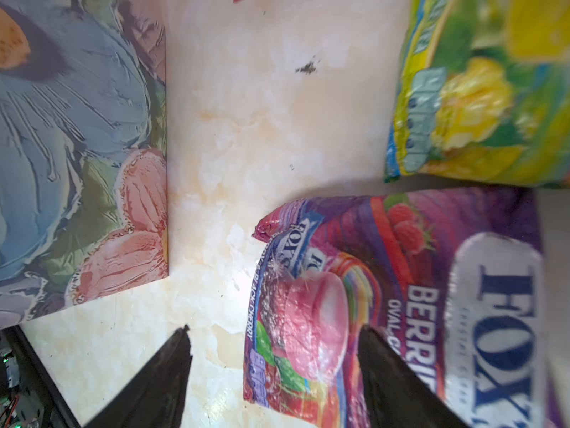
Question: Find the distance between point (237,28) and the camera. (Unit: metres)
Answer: 0.170 metres

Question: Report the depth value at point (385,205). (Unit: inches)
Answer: 4.5 inches

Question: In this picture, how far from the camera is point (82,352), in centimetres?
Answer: 27.2 centimetres

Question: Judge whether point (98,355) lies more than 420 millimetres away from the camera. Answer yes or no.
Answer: No

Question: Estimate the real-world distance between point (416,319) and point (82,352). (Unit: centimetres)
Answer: 35.2 centimetres

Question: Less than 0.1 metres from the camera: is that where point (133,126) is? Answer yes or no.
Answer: No

